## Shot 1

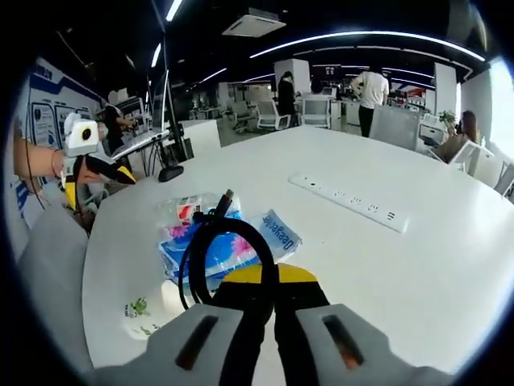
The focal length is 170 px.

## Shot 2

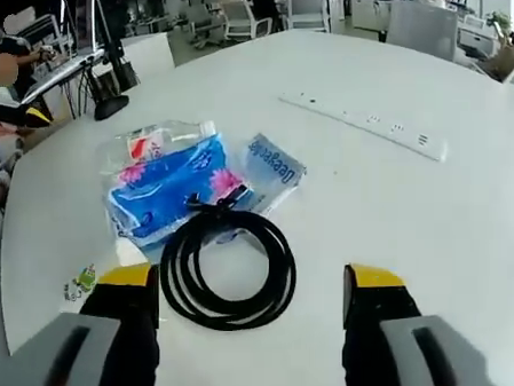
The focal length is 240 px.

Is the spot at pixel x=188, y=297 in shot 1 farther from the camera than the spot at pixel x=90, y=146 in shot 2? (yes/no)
no
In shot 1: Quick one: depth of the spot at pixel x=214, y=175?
20.2 inches
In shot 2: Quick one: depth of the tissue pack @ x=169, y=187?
9.1 inches
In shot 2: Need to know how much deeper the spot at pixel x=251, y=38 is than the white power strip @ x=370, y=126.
87.1 inches
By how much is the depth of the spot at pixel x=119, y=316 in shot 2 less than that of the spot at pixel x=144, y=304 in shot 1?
4.1 inches
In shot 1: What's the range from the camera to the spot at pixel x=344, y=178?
15.9 inches
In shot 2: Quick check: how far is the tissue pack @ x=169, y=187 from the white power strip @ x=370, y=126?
11.4 inches
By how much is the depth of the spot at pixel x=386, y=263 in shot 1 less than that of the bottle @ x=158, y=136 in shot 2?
3.7 inches
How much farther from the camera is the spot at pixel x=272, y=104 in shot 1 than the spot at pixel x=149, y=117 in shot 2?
92.2 inches
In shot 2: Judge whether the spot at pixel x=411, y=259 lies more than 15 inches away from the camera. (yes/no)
no
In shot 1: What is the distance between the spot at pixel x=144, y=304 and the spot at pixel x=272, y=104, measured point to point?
125.1 inches
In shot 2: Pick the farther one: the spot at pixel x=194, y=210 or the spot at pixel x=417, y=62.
the spot at pixel x=417, y=62
